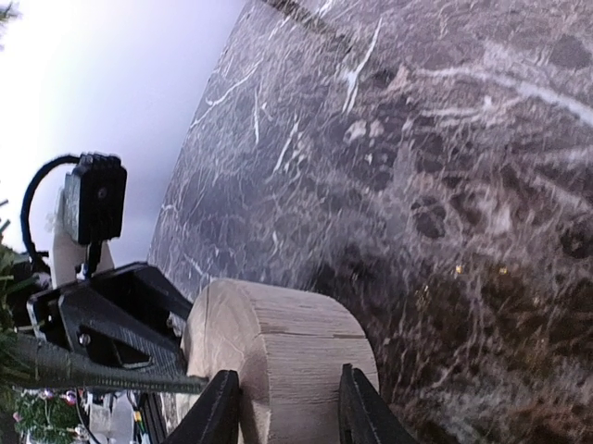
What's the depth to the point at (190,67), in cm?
Roughly 59.1 centimeters from the viewpoint.
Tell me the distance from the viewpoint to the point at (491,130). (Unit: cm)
Around 9.5 centimeters.
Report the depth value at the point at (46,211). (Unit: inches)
Close to 20.2 inches.
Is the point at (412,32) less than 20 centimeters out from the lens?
Yep.
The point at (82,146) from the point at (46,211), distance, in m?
Looks like 0.152 meters.
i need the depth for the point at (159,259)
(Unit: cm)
Roughly 47.8 centimeters.
